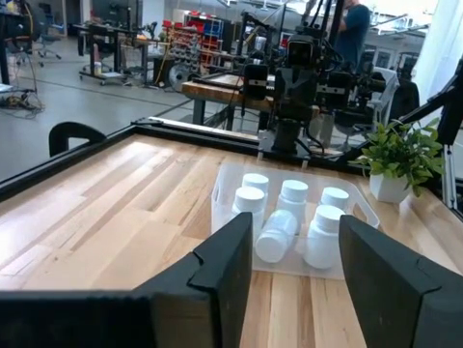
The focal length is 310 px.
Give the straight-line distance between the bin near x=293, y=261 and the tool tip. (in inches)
11.8in
